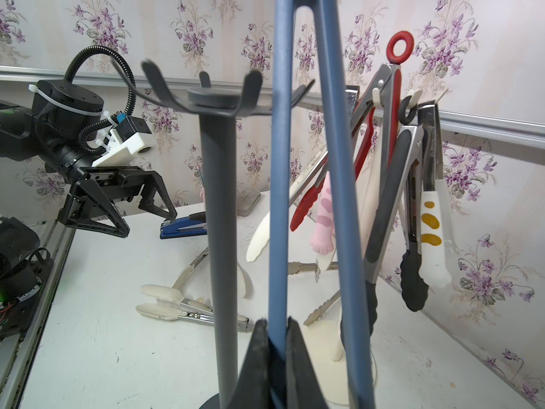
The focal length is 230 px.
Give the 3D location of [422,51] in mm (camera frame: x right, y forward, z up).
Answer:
(321, 484, 305)

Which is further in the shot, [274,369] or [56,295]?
[56,295]

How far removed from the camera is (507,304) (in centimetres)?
42.5

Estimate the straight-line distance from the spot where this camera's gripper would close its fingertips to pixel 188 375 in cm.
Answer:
38.0

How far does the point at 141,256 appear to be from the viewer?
608mm

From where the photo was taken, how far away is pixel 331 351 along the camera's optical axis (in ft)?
1.383

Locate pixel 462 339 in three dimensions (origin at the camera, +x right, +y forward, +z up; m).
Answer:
(0.409, 0.486, -0.271)

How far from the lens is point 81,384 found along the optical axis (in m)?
0.360

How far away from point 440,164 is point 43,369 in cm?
62.7

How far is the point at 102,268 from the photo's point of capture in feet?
1.863

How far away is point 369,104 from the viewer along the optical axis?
224 mm

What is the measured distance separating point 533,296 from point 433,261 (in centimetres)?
34.7

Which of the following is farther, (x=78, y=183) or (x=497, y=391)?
(x=497, y=391)

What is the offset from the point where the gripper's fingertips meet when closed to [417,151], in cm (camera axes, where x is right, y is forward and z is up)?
(13.0, 11.2, 9.5)

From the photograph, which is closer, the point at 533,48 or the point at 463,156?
the point at 533,48

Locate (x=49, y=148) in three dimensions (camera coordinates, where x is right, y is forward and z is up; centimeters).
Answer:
(-31.6, 33.1, 7.5)

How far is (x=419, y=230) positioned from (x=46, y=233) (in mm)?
908

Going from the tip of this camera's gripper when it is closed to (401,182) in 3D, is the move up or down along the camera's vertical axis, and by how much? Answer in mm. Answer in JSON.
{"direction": "up", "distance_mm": 69}

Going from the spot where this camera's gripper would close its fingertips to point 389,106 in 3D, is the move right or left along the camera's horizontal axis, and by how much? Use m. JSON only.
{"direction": "right", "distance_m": 0.103}

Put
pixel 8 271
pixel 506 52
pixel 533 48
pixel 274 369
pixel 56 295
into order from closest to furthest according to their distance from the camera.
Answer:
1. pixel 274 369
2. pixel 533 48
3. pixel 506 52
4. pixel 8 271
5. pixel 56 295

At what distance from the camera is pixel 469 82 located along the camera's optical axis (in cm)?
42.6

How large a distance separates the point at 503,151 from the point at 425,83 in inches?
7.72

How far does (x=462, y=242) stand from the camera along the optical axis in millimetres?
476

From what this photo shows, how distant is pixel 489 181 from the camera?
1.396ft

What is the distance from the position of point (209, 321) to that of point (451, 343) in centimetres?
48.7

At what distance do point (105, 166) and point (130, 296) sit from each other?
300 mm

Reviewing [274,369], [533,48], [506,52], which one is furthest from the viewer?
[506,52]
